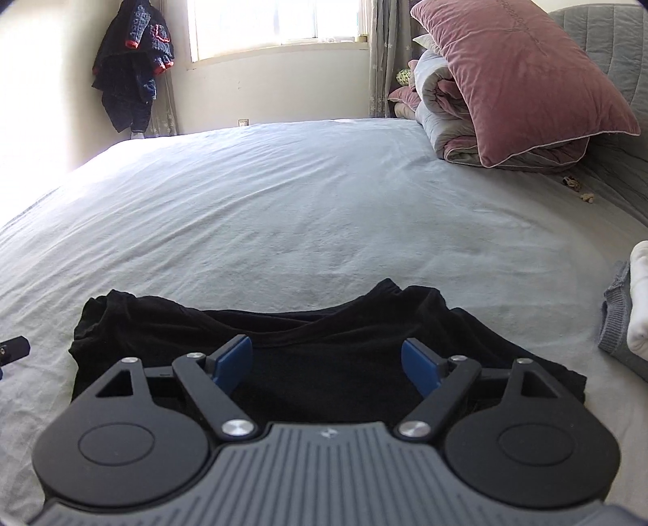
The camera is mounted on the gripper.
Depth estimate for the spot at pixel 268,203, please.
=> 50.2 cm
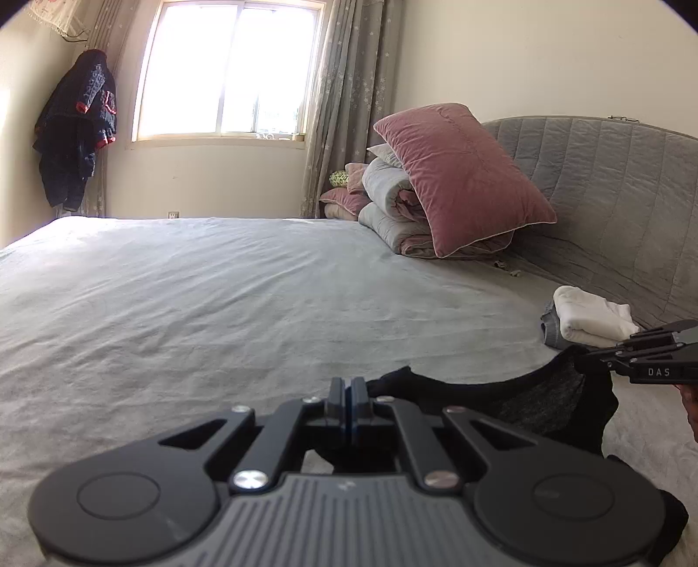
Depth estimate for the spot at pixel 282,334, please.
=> 47.3 cm
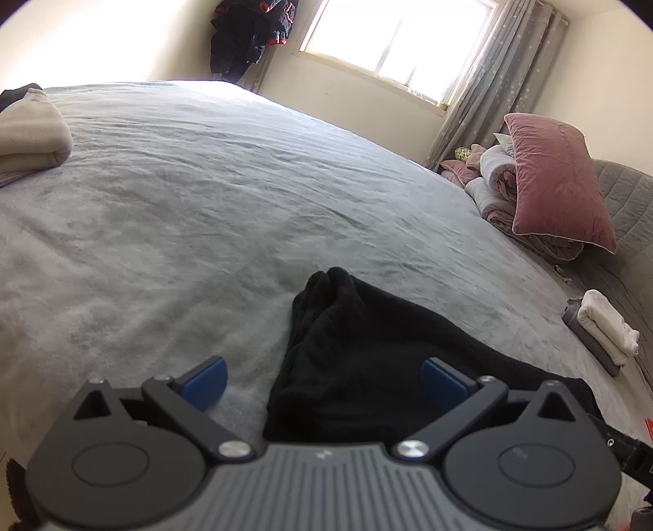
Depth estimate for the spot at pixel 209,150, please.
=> 41.1 cm
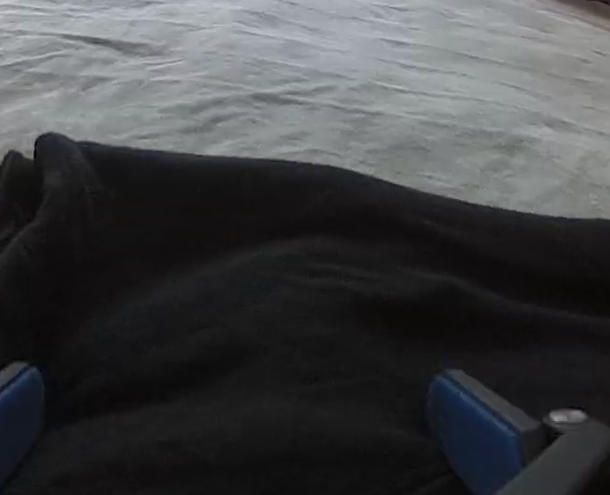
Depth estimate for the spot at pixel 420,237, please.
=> 21.6 cm
